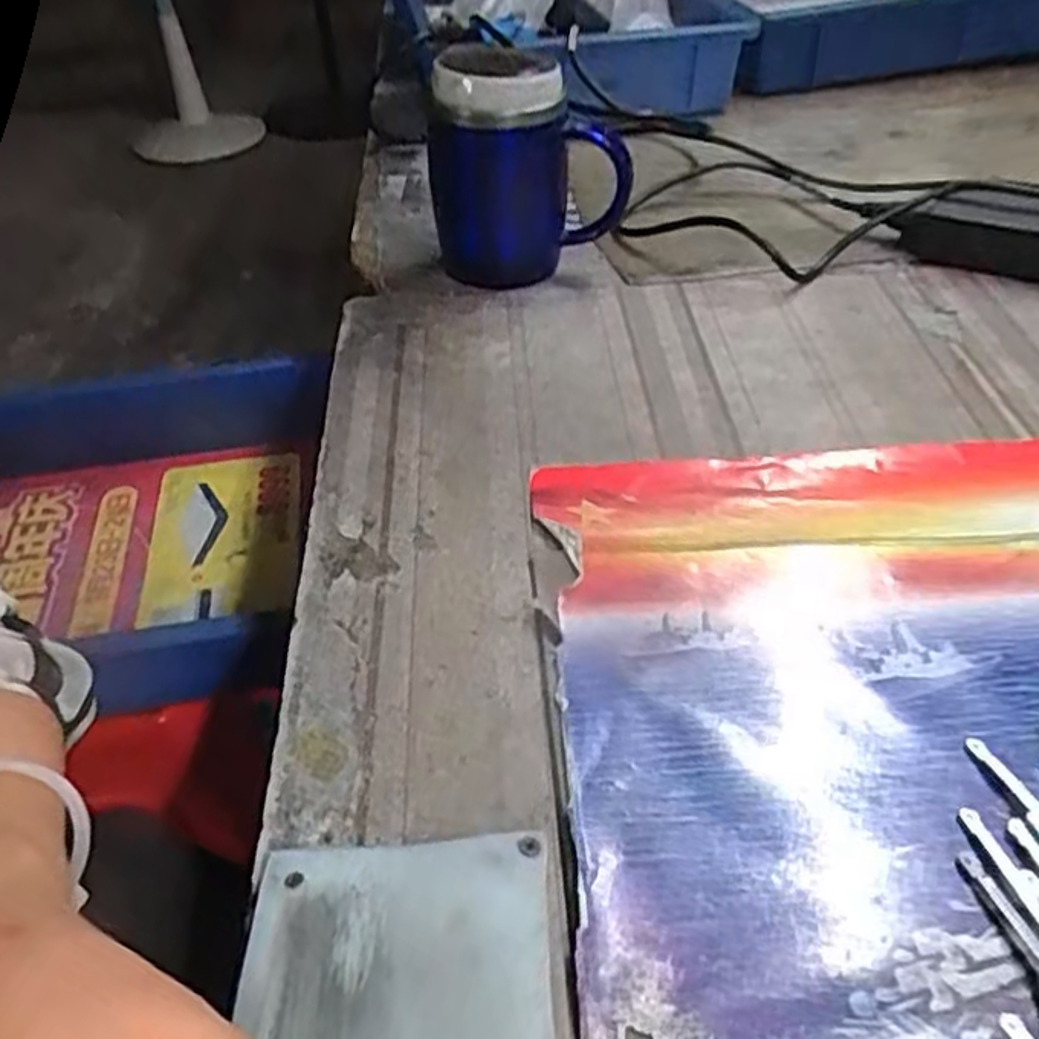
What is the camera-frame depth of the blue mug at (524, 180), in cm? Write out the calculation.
Opposite edges: (516, 47), (516, 288)
True span across the view ~ 15.1 cm
Span in the image = 288 - 47 = 241 px
Focal length ~ 930 px
Depth = focal length * true span / span in the image = 930 * 15.1 / 241 = 58.3 cm
